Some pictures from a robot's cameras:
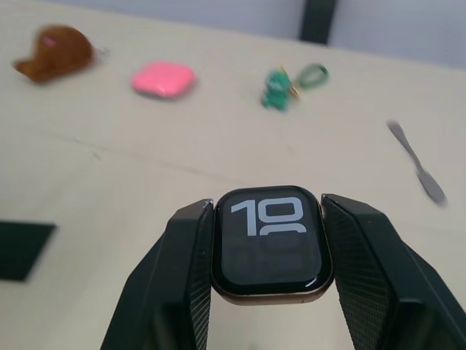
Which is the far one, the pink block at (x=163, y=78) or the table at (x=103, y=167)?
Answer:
pink block
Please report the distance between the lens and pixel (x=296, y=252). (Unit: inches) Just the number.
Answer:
3
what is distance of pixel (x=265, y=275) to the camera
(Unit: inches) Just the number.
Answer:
3
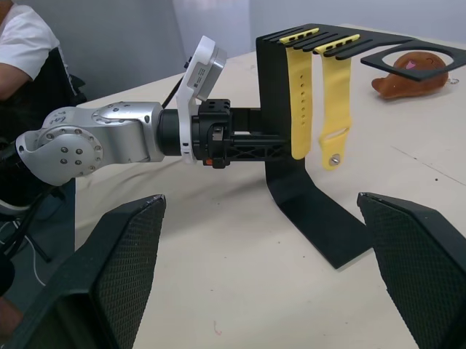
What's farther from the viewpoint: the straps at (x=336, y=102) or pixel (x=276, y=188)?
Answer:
pixel (x=276, y=188)
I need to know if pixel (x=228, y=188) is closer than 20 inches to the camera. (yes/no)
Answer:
Yes.
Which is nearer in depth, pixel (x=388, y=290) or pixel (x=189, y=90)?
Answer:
pixel (x=388, y=290)
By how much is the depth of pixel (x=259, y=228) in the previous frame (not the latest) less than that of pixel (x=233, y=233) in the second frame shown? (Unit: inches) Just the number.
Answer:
8
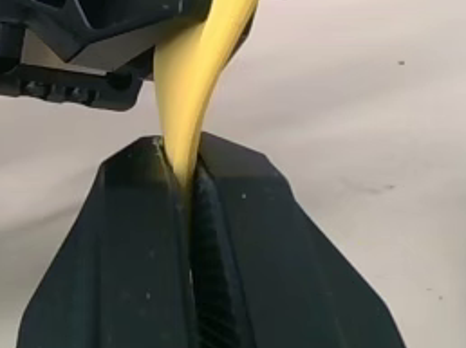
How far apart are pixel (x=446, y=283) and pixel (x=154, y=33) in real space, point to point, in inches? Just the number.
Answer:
9
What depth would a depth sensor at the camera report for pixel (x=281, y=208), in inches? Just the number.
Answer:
3
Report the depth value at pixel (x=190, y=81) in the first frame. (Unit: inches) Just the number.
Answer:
18
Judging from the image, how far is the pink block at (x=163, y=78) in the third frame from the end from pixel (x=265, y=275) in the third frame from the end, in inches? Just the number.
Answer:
16
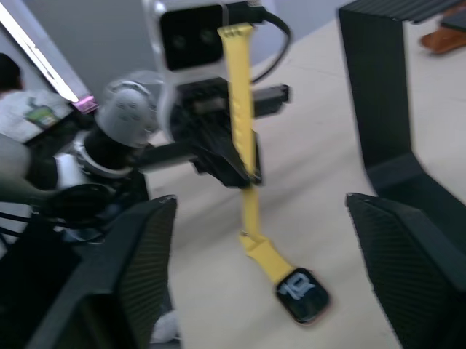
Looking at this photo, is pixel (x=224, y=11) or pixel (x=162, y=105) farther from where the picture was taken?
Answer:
pixel (x=162, y=105)
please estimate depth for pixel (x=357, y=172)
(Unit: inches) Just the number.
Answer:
12
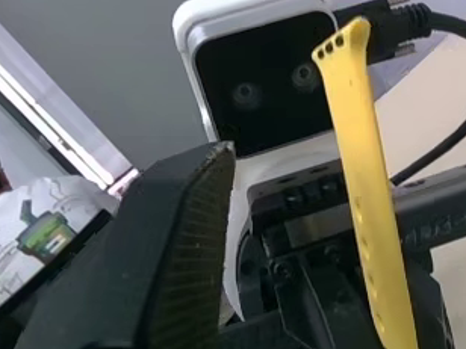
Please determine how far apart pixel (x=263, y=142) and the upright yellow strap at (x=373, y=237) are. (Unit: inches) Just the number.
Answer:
3
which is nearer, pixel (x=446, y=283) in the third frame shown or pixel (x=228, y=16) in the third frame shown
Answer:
pixel (x=228, y=16) in the third frame shown
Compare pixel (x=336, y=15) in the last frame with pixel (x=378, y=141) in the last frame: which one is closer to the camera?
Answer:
pixel (x=378, y=141) in the last frame
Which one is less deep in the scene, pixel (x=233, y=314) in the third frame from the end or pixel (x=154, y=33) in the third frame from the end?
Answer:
pixel (x=233, y=314) in the third frame from the end
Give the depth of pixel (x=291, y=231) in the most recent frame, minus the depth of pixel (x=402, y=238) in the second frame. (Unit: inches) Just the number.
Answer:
3
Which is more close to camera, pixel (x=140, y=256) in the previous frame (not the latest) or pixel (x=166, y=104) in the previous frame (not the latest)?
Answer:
pixel (x=140, y=256) in the previous frame (not the latest)
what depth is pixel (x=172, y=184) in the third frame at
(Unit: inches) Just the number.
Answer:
3
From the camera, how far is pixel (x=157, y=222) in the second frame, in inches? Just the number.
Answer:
4
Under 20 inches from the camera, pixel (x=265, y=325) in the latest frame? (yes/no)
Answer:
Yes.
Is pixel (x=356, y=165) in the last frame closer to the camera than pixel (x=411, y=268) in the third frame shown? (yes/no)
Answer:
Yes.
